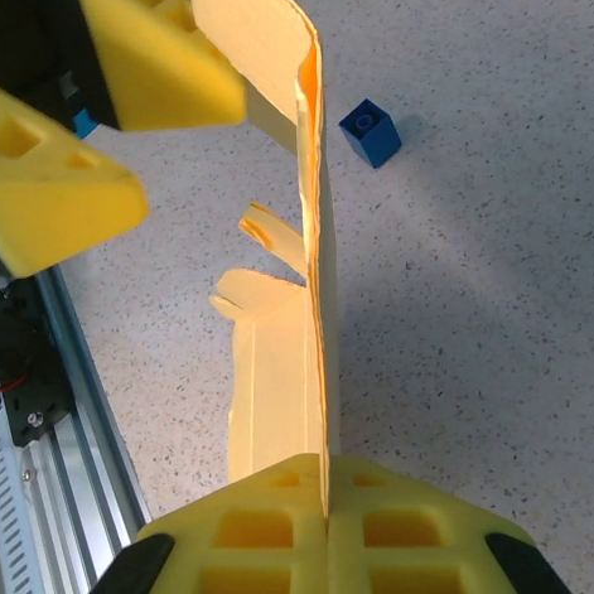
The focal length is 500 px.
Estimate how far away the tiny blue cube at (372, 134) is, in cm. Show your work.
Actual span: about 4.9 cm
Opposite edges: (352, 111), (392, 156)
Apparent span = sqrt((392 - 352)^2 + (156 - 111)^2) = 60 px
Distance = focal length * actual span / apparent span = 500 * 4.9 / 60 = 40.8 cm
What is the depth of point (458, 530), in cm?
6.3
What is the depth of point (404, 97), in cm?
44.4
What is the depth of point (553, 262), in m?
0.335
